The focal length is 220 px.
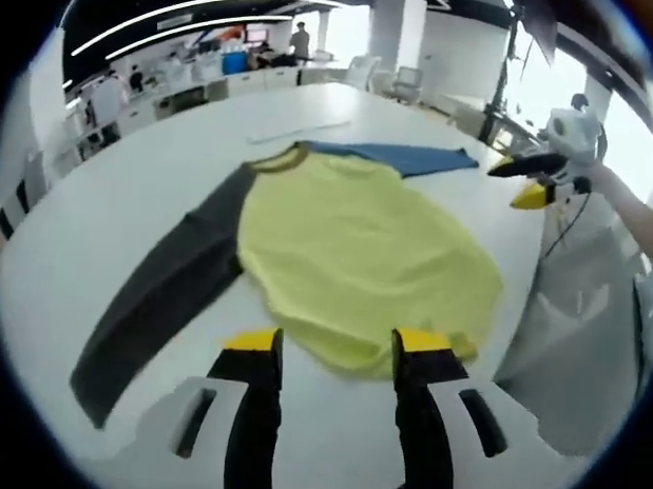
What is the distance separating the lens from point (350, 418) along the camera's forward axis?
0.467 feet

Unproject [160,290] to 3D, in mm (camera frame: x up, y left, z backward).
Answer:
(-54, 189, -200)

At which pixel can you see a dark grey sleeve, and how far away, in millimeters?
[157, 294], 196 millimeters

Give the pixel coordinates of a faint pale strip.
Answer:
(300,132)

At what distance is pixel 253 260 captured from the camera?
234 mm

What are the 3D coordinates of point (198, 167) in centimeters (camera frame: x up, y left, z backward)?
(15.0, 25.4, -37.2)

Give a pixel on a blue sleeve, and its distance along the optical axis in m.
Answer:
(400, 157), 0.429 m

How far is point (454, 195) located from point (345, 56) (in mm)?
6545

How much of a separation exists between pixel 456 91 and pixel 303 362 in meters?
5.377

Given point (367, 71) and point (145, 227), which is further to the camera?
point (367, 71)

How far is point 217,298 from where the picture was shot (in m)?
0.206

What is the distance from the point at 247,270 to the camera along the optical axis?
0.228 meters

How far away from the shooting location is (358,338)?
19.1 cm

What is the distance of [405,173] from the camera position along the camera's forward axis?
1.263 feet

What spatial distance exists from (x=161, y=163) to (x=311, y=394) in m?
0.533

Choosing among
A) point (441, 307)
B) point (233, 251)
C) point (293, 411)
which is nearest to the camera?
point (293, 411)

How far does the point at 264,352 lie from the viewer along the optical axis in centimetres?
7.9

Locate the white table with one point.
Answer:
(104, 189)

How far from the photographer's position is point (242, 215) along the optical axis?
0.935 feet

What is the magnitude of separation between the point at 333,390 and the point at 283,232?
186 mm

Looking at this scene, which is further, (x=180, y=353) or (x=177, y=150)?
(x=177, y=150)
